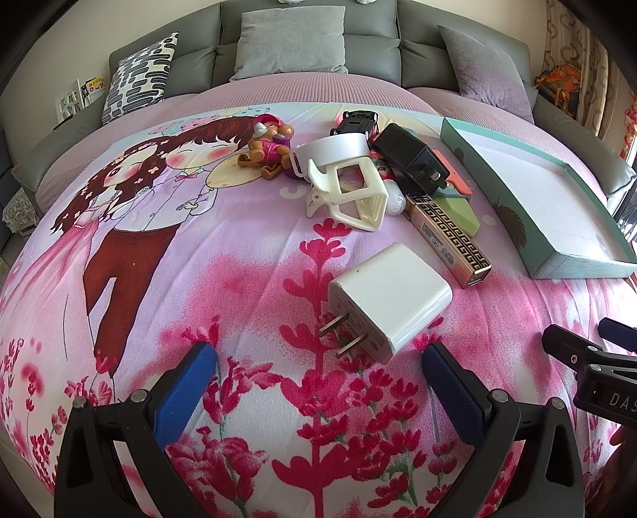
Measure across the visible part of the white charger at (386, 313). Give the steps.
Real size ≈ 3.9 cm
Opposite edges: (348, 270), (410, 340)
Size in pixels = √((410 - 348)² + (340 - 270)²) = 94 px
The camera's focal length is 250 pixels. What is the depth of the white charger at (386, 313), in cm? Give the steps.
Depth = focal length × real size / size in pixels = 250 × 3.9 / 94 = 10.4 cm
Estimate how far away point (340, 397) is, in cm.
9.2
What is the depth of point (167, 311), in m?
0.115
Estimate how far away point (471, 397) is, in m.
0.062
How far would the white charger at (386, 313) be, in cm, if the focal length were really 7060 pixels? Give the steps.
Depth = focal length × real size / size in pixels = 7060 × 3.9 / 94 = 292.9 cm
